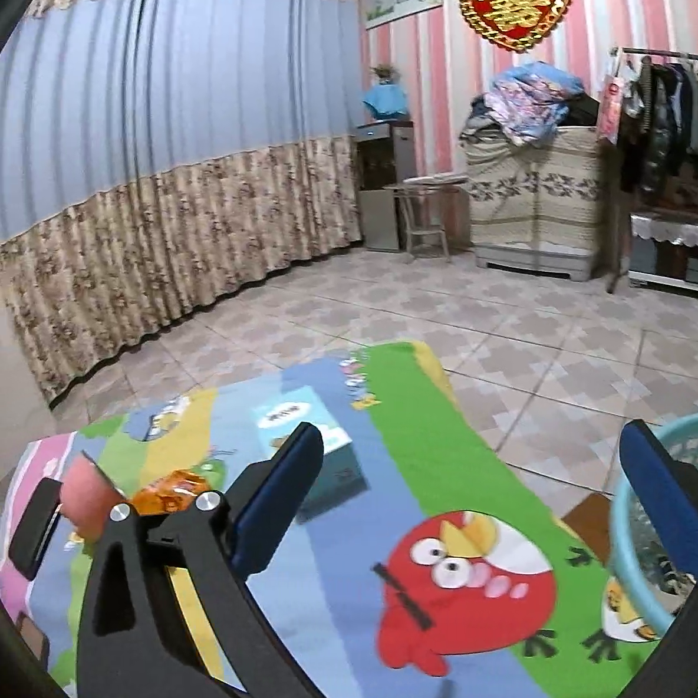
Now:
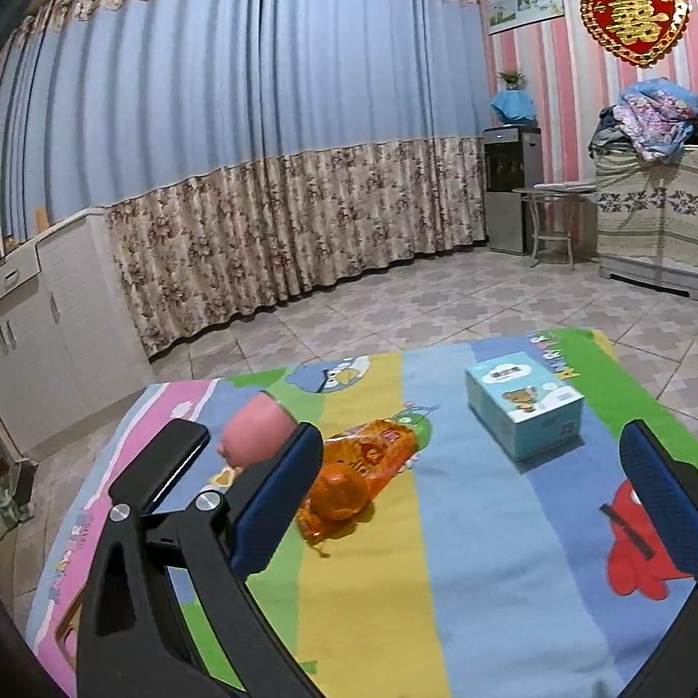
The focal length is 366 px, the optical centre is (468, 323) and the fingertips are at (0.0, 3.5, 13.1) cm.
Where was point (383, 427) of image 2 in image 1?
[180, 478]
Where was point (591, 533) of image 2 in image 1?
[360, 596]
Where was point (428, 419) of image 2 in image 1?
[226, 465]
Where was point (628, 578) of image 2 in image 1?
[400, 649]
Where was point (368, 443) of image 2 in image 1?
[167, 496]
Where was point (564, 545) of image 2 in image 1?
[331, 608]
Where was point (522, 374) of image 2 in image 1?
[299, 414]
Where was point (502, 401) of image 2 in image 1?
[269, 450]
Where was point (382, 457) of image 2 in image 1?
[179, 510]
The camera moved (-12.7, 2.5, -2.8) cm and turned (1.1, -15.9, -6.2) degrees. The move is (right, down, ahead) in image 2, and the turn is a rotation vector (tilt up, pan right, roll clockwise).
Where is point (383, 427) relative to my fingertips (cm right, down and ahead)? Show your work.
In image 1: (180, 478)
Lens distortion: too large to triangulate
Estimated depth ≈ 32.4 cm
Right of the camera ≈ -8.0 cm
Down from the camera ≈ 9.7 cm
From the fingertips = (right, down, depth) − fingertips = (-8.0, 9.7, 32.4) − (0.0, 3.5, 13.1) = (-8.0, 6.2, 19.3) cm
Between the fingers? no
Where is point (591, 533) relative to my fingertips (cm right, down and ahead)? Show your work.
In image 1: (360, 596)
Lens distortion: too large to triangulate
Estimated depth ≈ 22.4 cm
Right of the camera ≈ 9.0 cm
Down from the camera ≈ 15.3 cm
From the fingertips = (right, down, depth) − fingertips = (9.0, 15.3, 22.4) − (0.0, 3.5, 13.1) = (9.0, 11.8, 9.3) cm
Between the fingers? no
